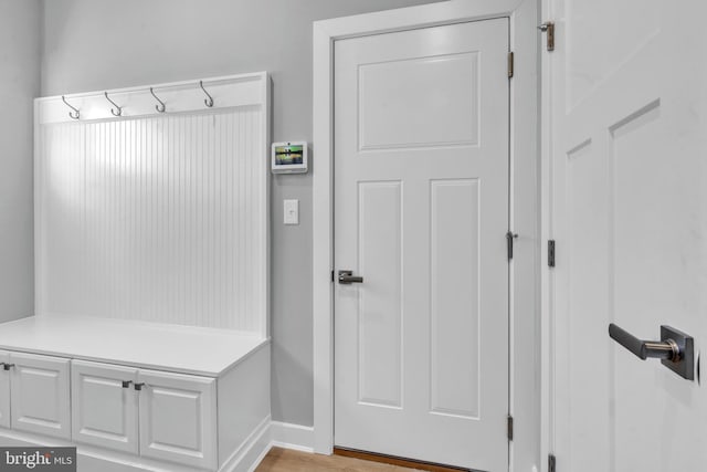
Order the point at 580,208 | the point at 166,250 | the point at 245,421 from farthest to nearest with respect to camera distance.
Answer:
the point at 166,250 > the point at 245,421 > the point at 580,208

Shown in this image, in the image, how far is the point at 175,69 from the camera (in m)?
2.03

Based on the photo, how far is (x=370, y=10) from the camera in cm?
172

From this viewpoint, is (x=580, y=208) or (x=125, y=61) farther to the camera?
(x=125, y=61)

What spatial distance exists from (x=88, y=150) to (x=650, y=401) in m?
2.81

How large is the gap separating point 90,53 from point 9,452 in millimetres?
2272

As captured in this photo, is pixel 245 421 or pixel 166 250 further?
pixel 166 250

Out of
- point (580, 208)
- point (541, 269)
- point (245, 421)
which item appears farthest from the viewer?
point (245, 421)

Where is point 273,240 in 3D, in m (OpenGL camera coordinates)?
(-0.43, -0.02, -1.88)

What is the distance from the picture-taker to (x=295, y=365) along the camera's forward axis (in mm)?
1840

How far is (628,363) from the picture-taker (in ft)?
2.45

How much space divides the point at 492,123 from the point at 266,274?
133 cm

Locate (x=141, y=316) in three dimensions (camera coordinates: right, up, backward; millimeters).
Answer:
(-1260, -480, -2072)

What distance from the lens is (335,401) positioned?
70.7 inches

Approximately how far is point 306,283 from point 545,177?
47.2 inches

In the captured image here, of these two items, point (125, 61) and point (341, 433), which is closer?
point (341, 433)

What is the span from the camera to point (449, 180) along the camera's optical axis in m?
1.65

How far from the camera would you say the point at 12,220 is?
2.18 meters

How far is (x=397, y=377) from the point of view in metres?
1.71

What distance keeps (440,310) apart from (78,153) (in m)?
2.38

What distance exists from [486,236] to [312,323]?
972 mm

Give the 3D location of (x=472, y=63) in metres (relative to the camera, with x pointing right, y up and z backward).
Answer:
(0.55, 0.79, -1.60)

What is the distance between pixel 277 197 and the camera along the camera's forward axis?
1871mm
